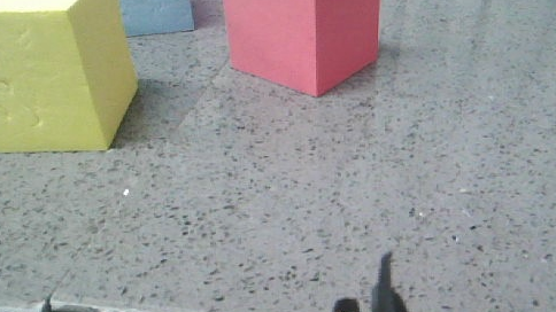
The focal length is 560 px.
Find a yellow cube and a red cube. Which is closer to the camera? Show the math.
Yellow cube: at (53, 54), depth: about 21.9 cm
Red cube: at (300, 9), depth: about 27.0 cm
Comparison: 21.9 < 27.0
Closer to the camera: yellow cube
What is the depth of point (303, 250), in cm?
19.9
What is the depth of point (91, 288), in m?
0.183
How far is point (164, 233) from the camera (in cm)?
20.5
